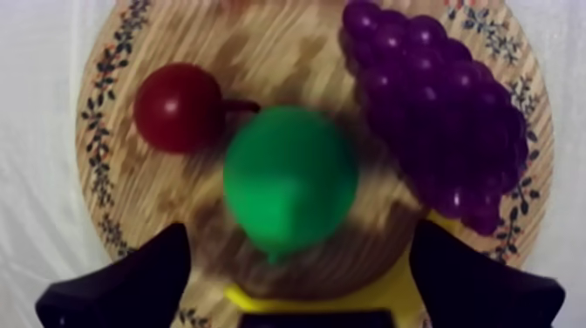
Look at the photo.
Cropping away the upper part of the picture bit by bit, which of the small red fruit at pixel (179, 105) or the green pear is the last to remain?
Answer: The green pear.
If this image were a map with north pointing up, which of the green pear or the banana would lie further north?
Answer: The green pear.
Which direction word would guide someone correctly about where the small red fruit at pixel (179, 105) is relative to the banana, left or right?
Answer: Left.
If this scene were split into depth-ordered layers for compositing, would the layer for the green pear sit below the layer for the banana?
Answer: No.
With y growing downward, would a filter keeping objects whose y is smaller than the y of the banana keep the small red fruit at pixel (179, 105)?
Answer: Yes.
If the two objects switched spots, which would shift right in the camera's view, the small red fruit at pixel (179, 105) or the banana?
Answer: The small red fruit.
